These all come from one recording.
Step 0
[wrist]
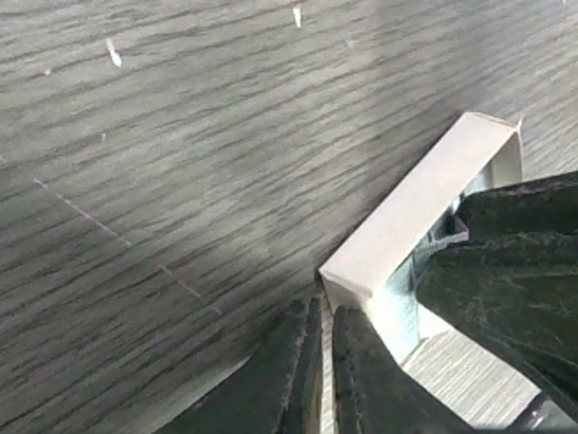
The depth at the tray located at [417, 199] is 15.7 centimeters.
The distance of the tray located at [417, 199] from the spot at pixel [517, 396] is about 14.5 centimeters.
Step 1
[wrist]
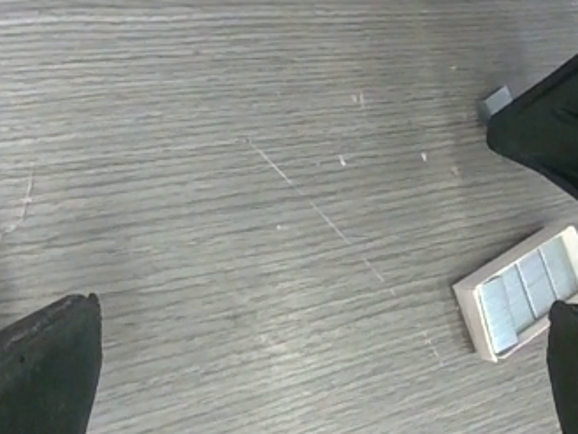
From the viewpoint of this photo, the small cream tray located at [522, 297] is 28.3 centimeters away.
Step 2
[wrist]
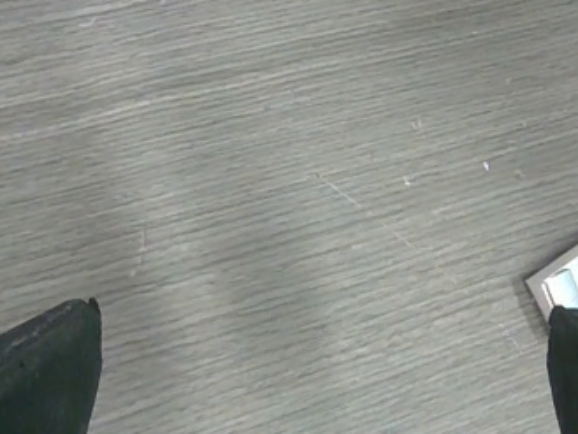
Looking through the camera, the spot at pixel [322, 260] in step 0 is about 15.1 centimeters away.
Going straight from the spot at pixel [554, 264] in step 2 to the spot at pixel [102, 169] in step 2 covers 17.7 centimeters.
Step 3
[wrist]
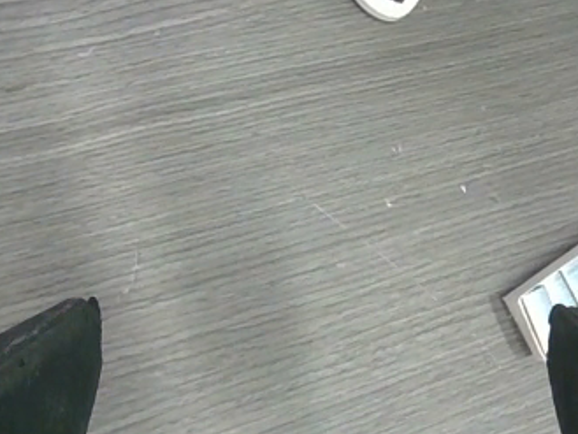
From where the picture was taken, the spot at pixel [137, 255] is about 28.0 centimeters away.
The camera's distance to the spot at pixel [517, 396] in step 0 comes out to 27.1 centimeters.
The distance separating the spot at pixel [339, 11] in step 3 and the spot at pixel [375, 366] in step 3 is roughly 14.4 centimeters.
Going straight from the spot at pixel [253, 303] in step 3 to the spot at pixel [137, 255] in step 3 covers 4.6 centimeters.
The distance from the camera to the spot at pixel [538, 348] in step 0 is 14.4 centimeters.
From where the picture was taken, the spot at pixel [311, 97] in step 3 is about 30.3 centimeters away.
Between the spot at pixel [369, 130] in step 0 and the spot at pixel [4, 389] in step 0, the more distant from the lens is the spot at pixel [369, 130] in step 0.
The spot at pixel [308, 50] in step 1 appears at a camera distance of 25.5 centimeters.
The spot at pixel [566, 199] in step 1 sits 30.7 centimeters from the camera.
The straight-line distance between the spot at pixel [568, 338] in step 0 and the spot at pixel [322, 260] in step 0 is 4.9 centimeters.
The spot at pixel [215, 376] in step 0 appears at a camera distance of 13.8 centimeters.
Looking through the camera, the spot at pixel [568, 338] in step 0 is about 13.9 centimeters away.
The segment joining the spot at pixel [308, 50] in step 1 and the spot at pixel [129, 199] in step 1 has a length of 7.9 centimeters.
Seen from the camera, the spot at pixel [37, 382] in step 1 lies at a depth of 12.0 centimeters.
